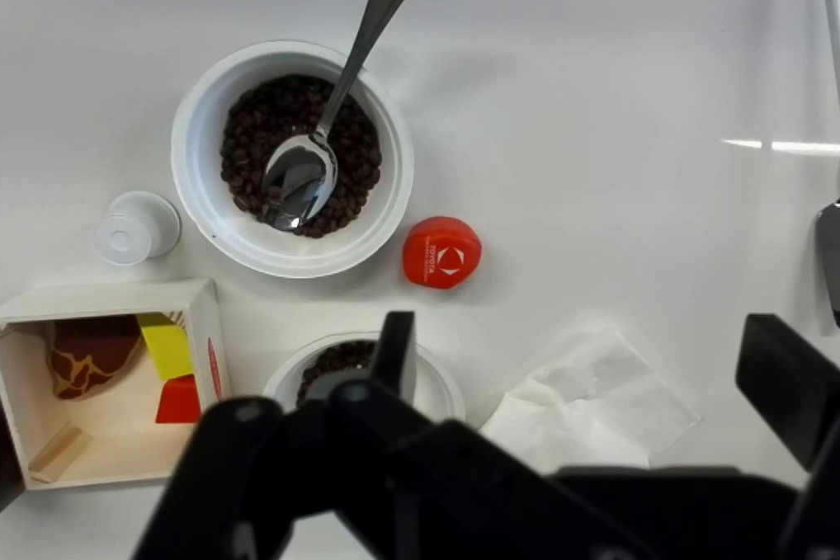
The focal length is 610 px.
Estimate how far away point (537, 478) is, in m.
0.086
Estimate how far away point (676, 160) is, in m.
0.484
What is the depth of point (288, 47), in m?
0.373
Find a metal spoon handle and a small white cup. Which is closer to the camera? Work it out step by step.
Metal spoon handle: pixel (385, 2), depth ≈ 35.9 cm
Small white cup: pixel (139, 228), depth ≈ 40.6 cm
Depths: 35.9 < 40.6
Closer: metal spoon handle
